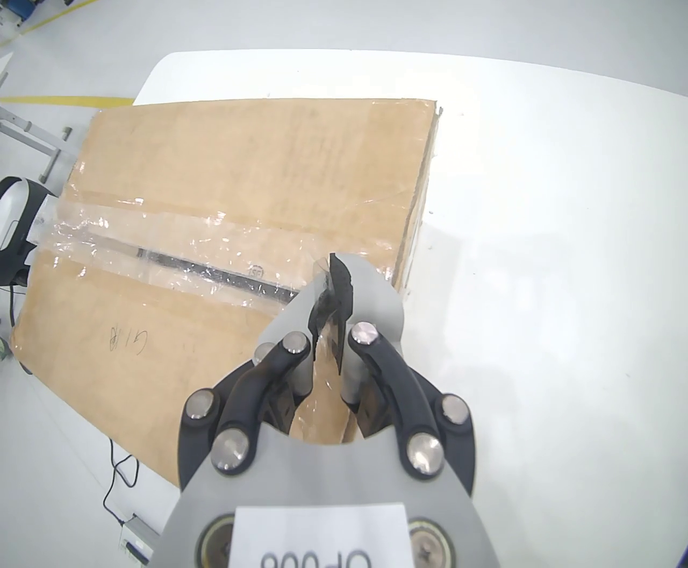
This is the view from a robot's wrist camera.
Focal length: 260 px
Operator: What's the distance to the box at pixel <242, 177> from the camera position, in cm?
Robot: 16.7 cm
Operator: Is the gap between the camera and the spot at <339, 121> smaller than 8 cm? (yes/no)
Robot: no
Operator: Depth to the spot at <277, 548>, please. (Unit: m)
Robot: 0.040 m
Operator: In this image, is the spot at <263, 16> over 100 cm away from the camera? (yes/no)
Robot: yes
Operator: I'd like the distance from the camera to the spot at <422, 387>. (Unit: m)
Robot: 0.075 m
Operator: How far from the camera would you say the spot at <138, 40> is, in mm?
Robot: 1788 mm
